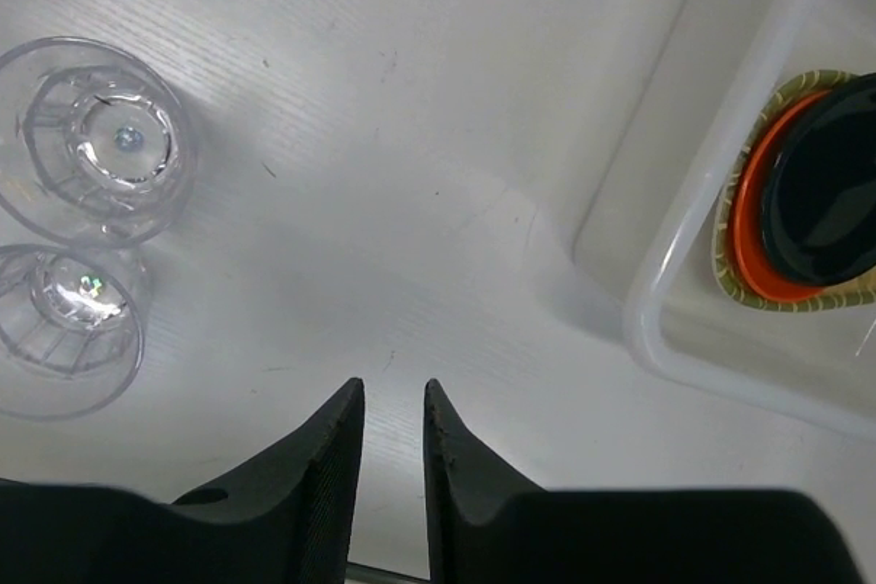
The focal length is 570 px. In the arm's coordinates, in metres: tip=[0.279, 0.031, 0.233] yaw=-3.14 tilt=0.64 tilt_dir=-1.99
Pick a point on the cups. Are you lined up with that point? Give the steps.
Cups: at (45, 326)
Spot straight below the gripper: (300, 246)
Gap right in the image ~ -0.147 m
Gap up in the image ~ -0.040 m
Image right, in the arm's axes = (cos(yaw), sin(yaw)) = (cos(-3.14), sin(-3.14)) = (-1.000, -0.002)
Image up, in the arm's axes = (-sin(yaw), cos(yaw)) = (0.002, -1.000)
Move = gap right * image right + gap up * image up = -0.147 * (-1.000, -0.002) + (-0.040) * (0.002, -1.000) = (0.147, 0.040) m
Target = tip + move = (0.279, 0.031) + (0.147, 0.040) = (0.426, 0.071) m
Distance to move = sqrt(0.147**2 + 0.040**2) = 0.152 m
Lined up (within 0.02 m)? 0.152 >= 0.02, so no
